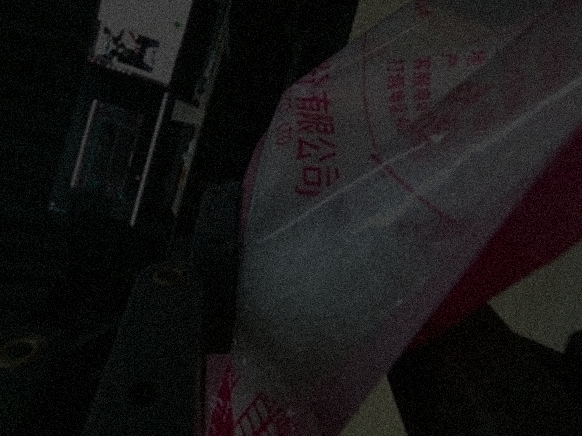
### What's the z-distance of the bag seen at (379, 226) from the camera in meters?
0.069 meters

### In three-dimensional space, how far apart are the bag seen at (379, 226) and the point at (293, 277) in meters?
0.019 meters

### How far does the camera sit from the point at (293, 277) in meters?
0.076 meters

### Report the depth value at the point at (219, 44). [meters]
1.266 meters

